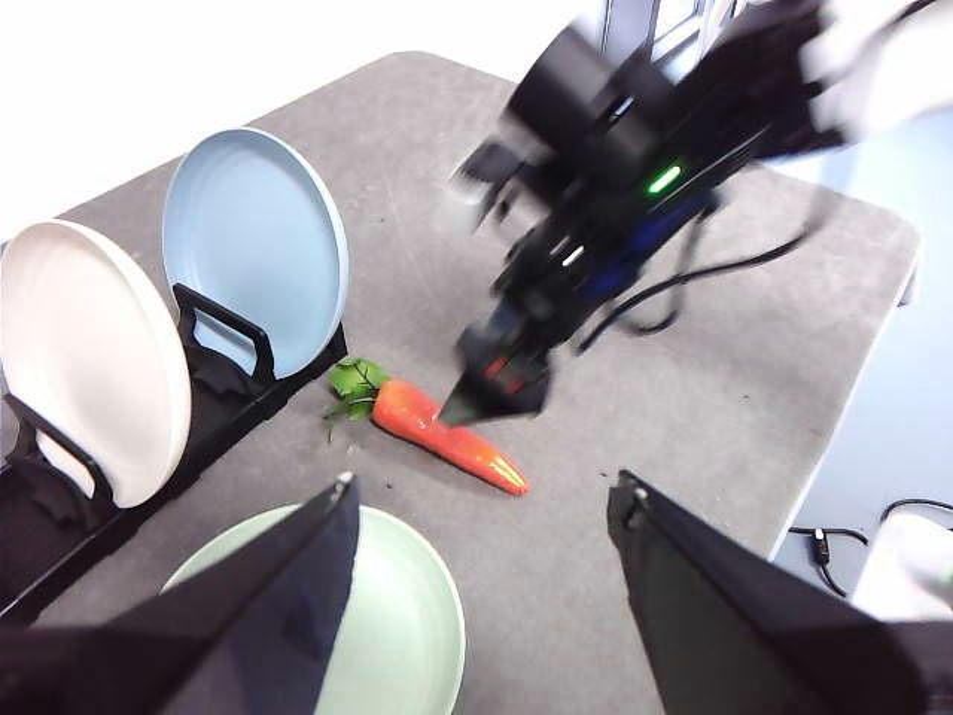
From where the fingers are now, what move reaches the green plate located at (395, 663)? Give all three directions. (in cm)
Answer:
You'd move 5.8 centimeters to the left, 25.5 centimeters down and 21.5 centimeters forward.
How far left or right should I steer the arm to line up with the carrot located at (398, 405)? (in cm)
Answer:
For the carrot located at (398, 405): 7.0 centimeters to the left.
How much reach is still needed along the approach axis to get level with the carrot located at (398, 405)? (in cm)
Answer:
Roughly 36.7 centimeters.
